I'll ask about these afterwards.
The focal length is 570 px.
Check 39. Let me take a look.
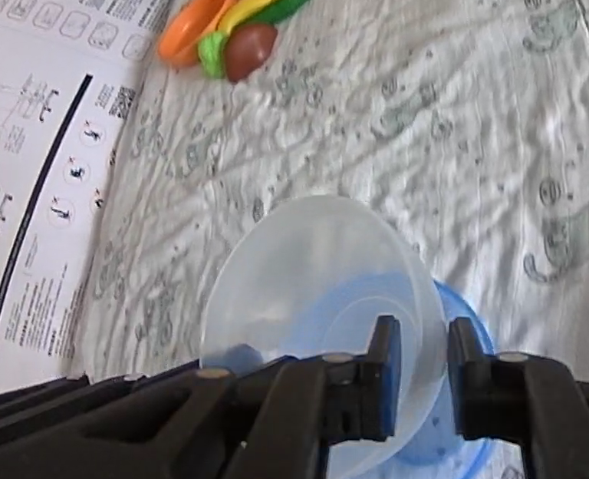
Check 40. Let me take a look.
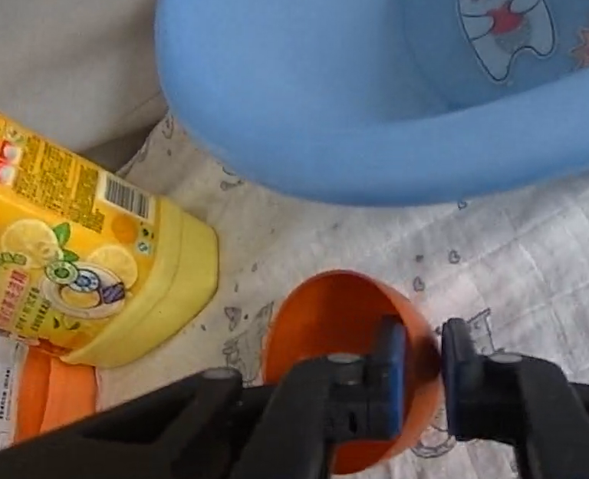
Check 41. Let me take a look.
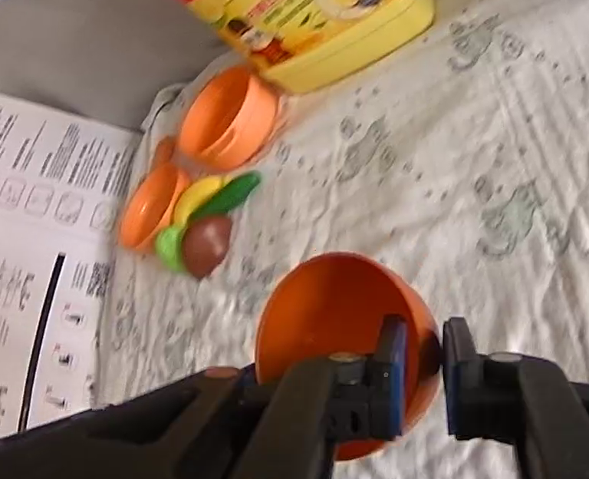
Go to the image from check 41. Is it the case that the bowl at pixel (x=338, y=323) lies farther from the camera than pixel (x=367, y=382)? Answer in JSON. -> {"value": true}
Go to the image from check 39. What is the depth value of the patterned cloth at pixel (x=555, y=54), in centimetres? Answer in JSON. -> {"value_cm": 27.5}
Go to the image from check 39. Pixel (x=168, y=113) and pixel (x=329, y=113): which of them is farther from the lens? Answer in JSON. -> {"value": "pixel (x=168, y=113)"}
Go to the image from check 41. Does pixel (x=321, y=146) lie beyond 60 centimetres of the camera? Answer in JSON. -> {"value": false}
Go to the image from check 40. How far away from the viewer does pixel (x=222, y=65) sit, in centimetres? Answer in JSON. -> {"value_cm": 17.5}
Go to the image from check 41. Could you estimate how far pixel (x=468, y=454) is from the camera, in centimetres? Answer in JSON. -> {"value_cm": 25.2}
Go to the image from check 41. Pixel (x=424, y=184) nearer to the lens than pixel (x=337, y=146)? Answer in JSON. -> {"value": true}
